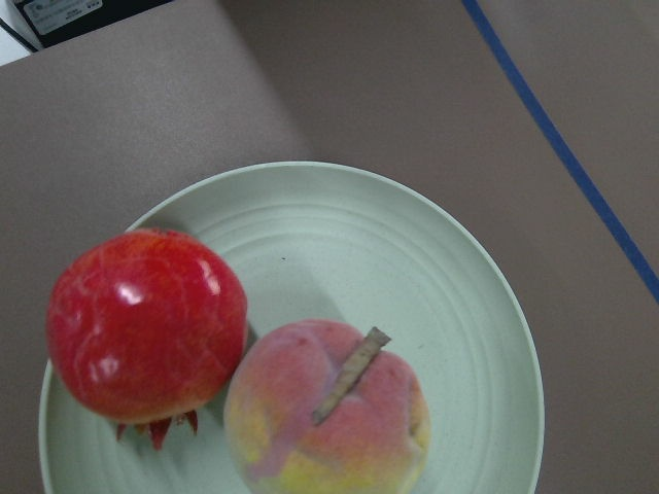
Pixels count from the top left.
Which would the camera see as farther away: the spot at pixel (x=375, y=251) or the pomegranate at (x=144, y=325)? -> The spot at pixel (x=375, y=251)
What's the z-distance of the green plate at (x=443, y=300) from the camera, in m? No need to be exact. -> About 0.26 m
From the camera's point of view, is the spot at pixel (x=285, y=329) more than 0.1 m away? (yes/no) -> Yes
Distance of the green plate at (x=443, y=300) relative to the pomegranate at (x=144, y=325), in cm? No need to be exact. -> About 15 cm
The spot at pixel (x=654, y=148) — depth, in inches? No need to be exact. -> About 12 in
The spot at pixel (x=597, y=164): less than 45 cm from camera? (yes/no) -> Yes
